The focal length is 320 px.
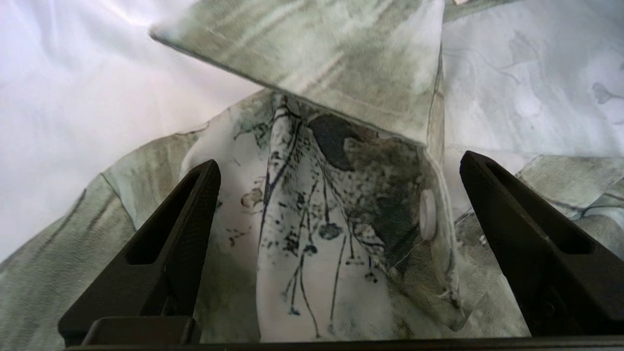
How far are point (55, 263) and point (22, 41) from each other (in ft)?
0.381

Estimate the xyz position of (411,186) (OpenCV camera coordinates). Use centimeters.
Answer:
(3.5, 0.2, 11.1)

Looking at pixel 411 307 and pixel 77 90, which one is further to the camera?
pixel 77 90

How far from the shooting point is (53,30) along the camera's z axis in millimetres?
162

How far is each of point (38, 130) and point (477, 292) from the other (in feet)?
0.650

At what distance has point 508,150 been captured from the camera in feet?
0.493

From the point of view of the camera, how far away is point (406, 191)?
0.111m

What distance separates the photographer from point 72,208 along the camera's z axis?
5.30 inches

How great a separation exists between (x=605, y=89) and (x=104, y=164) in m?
0.247

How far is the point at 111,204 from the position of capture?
0.444 feet

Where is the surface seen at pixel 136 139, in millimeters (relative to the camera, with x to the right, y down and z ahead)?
(-81, -19, 145)

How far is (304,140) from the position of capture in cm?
11.3

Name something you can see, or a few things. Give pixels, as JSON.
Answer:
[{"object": "white button", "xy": [427, 214]}]

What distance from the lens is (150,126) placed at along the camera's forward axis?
0.147 meters

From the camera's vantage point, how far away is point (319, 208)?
11.0cm

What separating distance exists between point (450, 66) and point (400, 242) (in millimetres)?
105

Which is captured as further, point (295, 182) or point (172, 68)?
point (172, 68)
